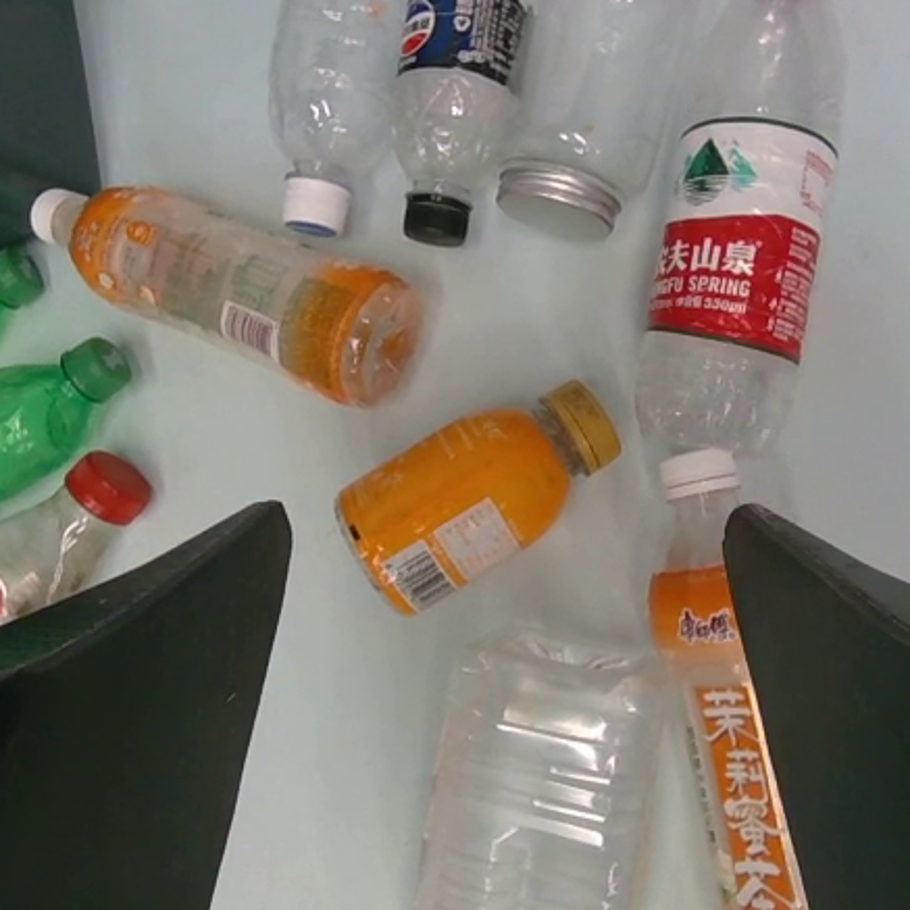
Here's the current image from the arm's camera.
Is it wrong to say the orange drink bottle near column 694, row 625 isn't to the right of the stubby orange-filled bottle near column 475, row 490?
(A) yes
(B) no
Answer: A
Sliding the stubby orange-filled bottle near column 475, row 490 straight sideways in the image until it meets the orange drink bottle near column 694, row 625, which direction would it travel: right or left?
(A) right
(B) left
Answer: A
